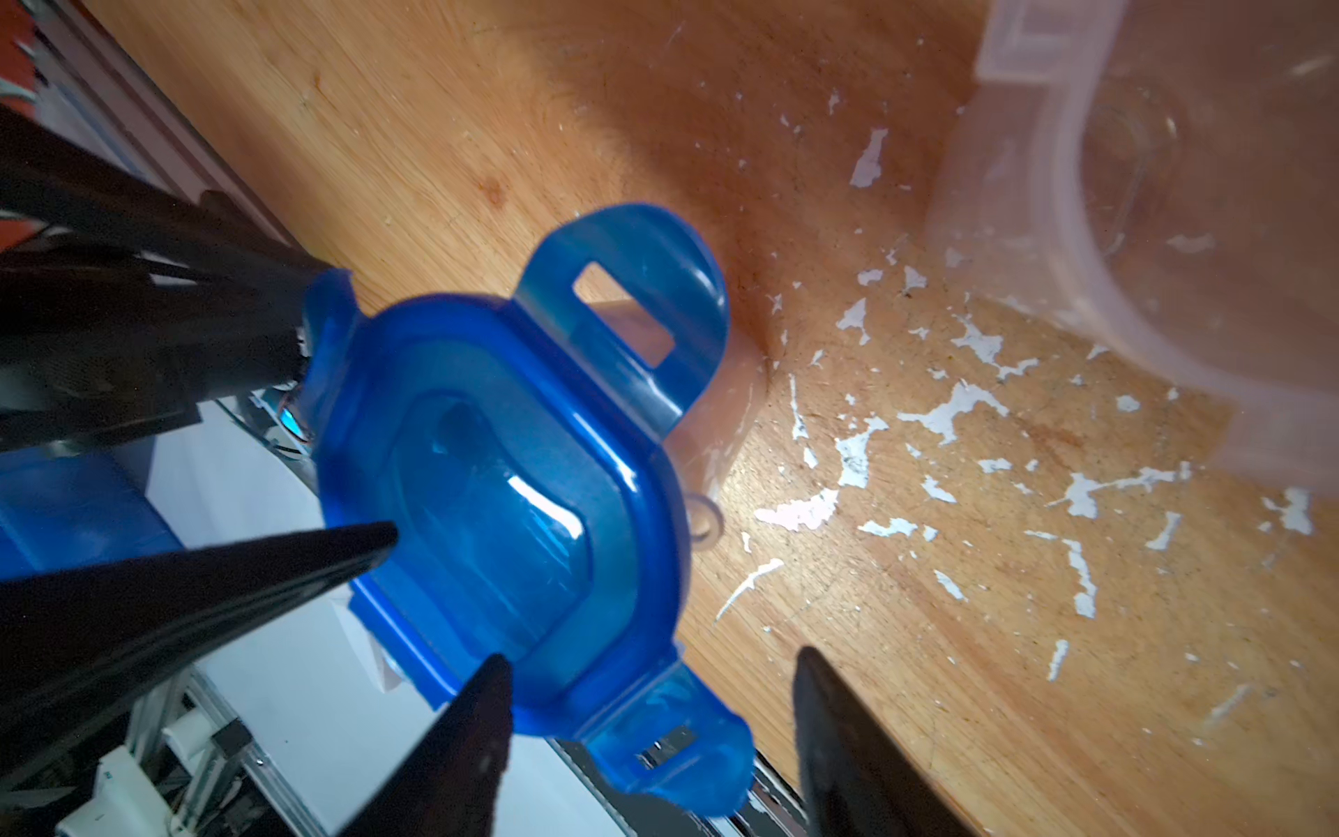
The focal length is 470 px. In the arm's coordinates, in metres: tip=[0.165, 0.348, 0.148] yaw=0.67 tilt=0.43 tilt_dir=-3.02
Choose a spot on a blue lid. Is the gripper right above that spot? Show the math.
Blue lid: pixel (490, 416)
Spot straight below the gripper: (658, 675)
Offset right in the picture: about -0.026 m
Offset up in the picture: about 0.051 m
Picture right, in the arm's axes = (cos(yaw), sin(yaw)) = (cos(0.67), sin(0.67)) = (0.784, 0.621)
Picture up, in the arm's axes = (-sin(yaw), cos(yaw)) = (-0.621, 0.784)
Move = offset right * picture right + offset up * picture up = -0.026 * (0.784, 0.621) + 0.051 * (-0.621, 0.784) = (-0.052, 0.024) m
Target = tip + move = (0.165, 0.348) + (-0.052, 0.024) = (0.113, 0.372) m
Distance to move = sqrt((-0.052)^2 + 0.024^2) = 0.057 m
Lined up (within 0.02 m)? 0.057 >= 0.02, so no
